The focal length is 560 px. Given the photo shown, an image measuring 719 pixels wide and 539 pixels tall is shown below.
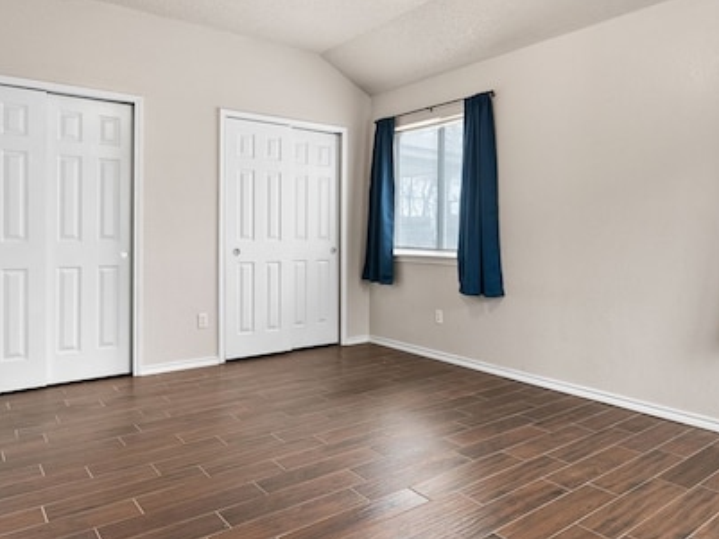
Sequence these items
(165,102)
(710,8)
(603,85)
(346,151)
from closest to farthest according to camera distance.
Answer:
1. (710,8)
2. (603,85)
3. (165,102)
4. (346,151)

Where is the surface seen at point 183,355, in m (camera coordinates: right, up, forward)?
(-1.38, -0.67, 4.62)

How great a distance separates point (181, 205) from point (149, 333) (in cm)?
102

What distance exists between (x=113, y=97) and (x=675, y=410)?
432cm

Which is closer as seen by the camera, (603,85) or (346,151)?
(603,85)

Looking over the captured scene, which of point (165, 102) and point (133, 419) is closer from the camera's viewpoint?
point (133, 419)

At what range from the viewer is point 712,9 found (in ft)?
9.62

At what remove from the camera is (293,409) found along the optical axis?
3.57m

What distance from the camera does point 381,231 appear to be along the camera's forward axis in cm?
526

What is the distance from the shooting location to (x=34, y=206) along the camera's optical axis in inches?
156

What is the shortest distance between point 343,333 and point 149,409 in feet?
7.27

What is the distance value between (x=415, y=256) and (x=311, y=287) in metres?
1.02

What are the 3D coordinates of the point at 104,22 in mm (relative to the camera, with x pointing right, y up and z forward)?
(-1839, 1804, 4098)

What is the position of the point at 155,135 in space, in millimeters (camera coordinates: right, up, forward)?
(-1554, 1039, 4356)

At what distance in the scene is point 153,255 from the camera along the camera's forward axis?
174 inches

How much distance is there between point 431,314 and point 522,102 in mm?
1960

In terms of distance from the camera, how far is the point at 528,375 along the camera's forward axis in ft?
13.5

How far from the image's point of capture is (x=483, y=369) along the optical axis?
4453 millimetres

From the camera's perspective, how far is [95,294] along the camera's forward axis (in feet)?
14.0

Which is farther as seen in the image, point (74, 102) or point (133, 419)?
point (74, 102)

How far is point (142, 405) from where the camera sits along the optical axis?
3.70 meters

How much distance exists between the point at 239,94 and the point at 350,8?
1236 millimetres

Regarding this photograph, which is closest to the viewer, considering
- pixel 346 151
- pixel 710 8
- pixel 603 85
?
pixel 710 8
